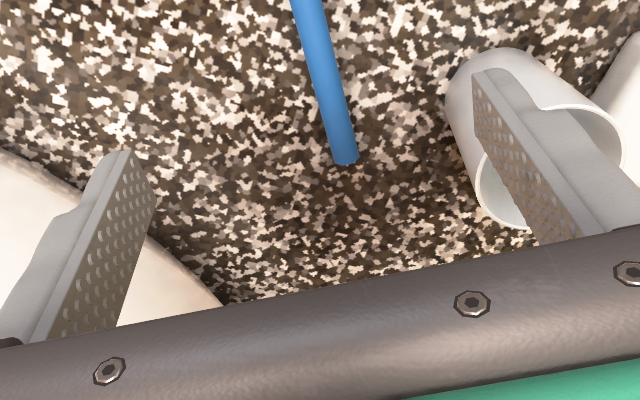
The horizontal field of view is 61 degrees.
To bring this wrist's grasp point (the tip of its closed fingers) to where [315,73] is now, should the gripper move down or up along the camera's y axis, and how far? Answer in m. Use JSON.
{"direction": "up", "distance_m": 0.047}

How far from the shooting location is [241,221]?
13.72 inches

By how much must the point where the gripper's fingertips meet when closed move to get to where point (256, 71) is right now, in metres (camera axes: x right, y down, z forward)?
(-0.029, -0.050, 0.127)

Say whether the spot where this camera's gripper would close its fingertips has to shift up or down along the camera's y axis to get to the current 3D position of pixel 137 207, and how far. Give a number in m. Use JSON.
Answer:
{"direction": "down", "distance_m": 0.020}

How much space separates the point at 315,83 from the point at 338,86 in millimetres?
12

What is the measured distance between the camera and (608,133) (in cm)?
24.3

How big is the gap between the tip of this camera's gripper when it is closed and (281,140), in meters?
0.154

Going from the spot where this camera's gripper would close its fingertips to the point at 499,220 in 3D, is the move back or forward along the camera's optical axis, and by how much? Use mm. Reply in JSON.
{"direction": "forward", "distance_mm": 91}

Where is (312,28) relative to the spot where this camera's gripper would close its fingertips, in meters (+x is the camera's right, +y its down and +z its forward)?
(0.001, -0.065, 0.100)

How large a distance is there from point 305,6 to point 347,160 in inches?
3.50

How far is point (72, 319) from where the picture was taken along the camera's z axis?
11.4 centimetres

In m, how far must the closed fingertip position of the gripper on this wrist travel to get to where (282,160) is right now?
0.161

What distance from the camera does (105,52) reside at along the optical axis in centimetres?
28.0

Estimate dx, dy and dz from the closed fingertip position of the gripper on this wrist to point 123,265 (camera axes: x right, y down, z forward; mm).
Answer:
(-46, 35, -23)

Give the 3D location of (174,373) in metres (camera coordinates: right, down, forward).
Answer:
(-0.019, 0.023, 0.073)

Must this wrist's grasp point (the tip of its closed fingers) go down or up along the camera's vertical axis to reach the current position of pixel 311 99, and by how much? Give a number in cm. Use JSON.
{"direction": "up", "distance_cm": 3.8}

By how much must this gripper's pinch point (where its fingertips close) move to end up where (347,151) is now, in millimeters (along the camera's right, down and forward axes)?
(20, -9, 141)

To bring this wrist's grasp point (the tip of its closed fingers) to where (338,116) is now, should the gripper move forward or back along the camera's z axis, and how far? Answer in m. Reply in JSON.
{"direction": "forward", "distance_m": 0.128}

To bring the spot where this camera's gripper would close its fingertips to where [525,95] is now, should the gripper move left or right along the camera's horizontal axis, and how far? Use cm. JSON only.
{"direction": "right", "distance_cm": 5.6}
